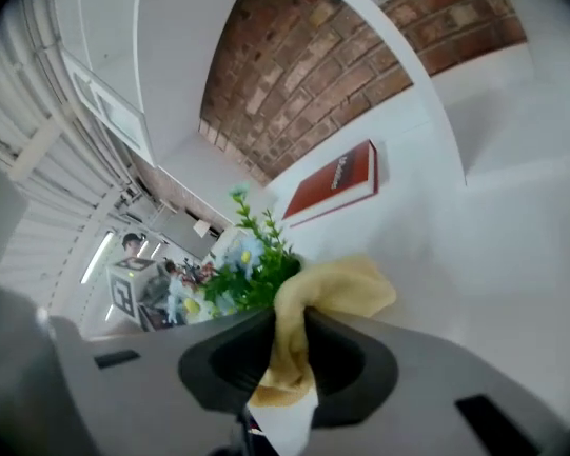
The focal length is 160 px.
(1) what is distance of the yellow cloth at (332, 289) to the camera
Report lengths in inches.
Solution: That's 4.3 inches.
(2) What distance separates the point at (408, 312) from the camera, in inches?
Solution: Somewhere near 4.7 inches.
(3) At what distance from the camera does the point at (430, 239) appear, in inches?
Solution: About 5.6 inches from the camera.
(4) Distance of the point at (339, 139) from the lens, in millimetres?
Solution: 395 millimetres from the camera.
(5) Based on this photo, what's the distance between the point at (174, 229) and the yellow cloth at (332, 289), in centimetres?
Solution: It's about 275.0 centimetres.
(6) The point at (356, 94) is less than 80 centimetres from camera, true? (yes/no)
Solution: Yes
